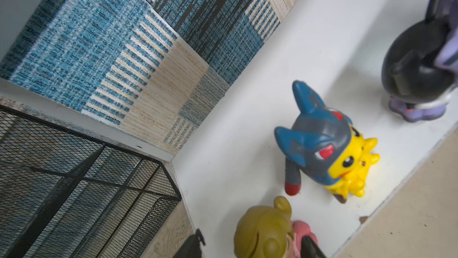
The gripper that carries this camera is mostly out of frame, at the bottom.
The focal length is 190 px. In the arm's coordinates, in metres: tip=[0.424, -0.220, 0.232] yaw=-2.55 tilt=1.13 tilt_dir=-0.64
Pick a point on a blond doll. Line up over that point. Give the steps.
Blond doll: at (263, 252)
Spot straight below the gripper: (249, 247)
Offset right in the picture: about 0.008 m
Offset up in the picture: about -0.003 m
Picture right, in the arm's axes = (cos(yaw), sin(yaw)) = (cos(-2.55), sin(-2.55)) = (-0.830, -0.558)
Picture up, in the arm's axes = (-sin(yaw), cos(yaw)) = (0.558, -0.830)
Move = offset right * picture right + offset up * picture up = 0.008 * (-0.830, -0.558) + (-0.003) * (0.558, -0.830) = (-0.008, -0.002) m
New position = tip + move = (0.424, -0.220) + (-0.008, -0.002) = (0.416, -0.222) m
Distance to move = sqrt((-0.008)^2 + (-0.002)^2) = 0.008 m
Already lined up (within 0.02 m)? 0.008 < 0.02, so yes
